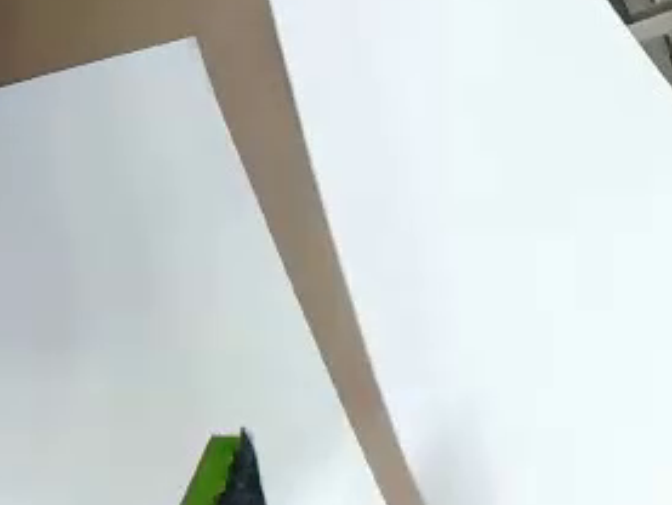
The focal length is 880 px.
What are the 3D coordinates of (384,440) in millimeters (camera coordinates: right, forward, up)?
(25, 481, -105)

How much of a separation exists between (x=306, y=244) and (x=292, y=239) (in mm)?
11

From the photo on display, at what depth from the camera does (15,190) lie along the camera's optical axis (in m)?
0.345

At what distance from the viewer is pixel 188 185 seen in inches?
16.25

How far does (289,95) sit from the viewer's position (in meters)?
0.476

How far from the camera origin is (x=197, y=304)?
1.331ft

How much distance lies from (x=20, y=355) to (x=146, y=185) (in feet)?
0.334

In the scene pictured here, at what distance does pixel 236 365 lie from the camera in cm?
41.5

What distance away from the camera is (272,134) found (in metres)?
0.463

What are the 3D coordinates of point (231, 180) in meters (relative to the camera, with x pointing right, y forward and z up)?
(-0.052, 0.435, 0.035)

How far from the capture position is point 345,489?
0.451 meters

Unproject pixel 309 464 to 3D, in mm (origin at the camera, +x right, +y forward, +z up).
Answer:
(-15, 436, -107)

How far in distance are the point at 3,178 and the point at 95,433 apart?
0.109 m

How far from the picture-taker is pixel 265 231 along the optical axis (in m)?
0.445

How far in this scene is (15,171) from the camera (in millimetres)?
346

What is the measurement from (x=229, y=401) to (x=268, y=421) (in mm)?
26
